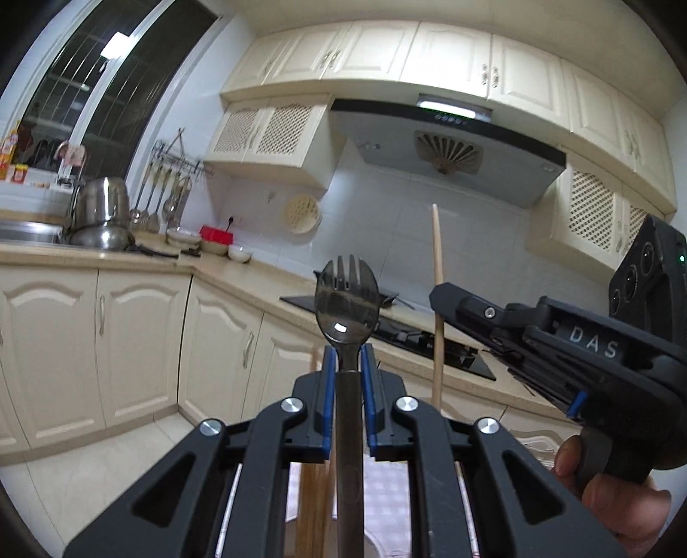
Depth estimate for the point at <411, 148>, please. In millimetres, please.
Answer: In camera coordinates, the point at <411, 148> has a depth of 1007mm.
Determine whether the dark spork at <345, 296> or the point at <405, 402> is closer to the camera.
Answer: Of the dark spork at <345, 296> and the point at <405, 402>, the lower depth value goes to the point at <405, 402>.
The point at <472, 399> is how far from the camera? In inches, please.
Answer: The point at <472, 399> appears at a camera distance of 24.5in.
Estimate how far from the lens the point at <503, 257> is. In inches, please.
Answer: In camera coordinates, the point at <503, 257> has a depth of 43.1in.
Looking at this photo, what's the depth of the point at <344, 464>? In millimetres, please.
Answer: The distance from the camera to the point at <344, 464> is 97mm.
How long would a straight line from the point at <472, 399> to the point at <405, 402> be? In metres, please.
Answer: The distance separating the point at <472, 399> and the point at <405, 402> is roughly 0.692m.
